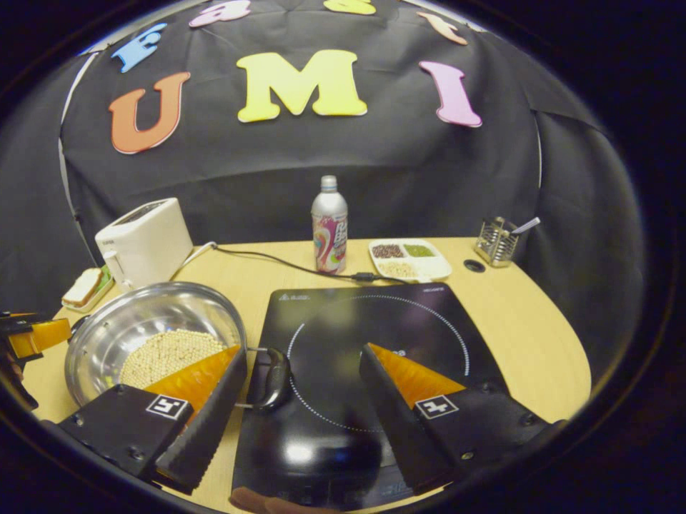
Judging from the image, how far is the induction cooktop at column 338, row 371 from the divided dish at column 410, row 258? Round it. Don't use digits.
thirty-four centimetres

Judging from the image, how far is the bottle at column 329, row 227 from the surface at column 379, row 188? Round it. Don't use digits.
thirty-two centimetres

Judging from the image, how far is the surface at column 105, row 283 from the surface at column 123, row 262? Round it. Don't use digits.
seventeen centimetres

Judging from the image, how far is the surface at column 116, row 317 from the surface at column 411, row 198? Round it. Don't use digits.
seventy-nine centimetres

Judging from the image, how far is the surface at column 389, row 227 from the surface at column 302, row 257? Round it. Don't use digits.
thirty-three centimetres

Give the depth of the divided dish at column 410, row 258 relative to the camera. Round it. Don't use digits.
forty-eight centimetres

